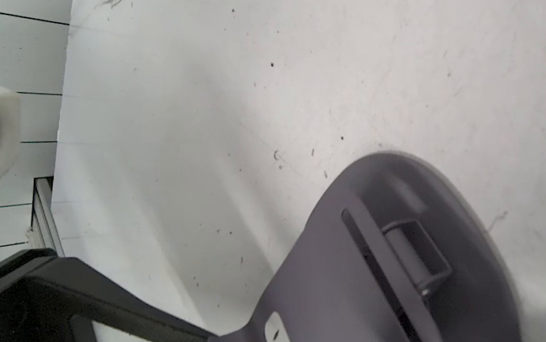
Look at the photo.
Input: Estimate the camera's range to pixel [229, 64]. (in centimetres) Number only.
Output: 20.7
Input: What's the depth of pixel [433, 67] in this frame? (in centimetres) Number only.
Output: 11.1
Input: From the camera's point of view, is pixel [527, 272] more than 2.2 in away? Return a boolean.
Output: true
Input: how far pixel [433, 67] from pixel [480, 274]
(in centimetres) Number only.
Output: 5.4
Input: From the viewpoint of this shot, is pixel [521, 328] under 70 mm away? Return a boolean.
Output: false
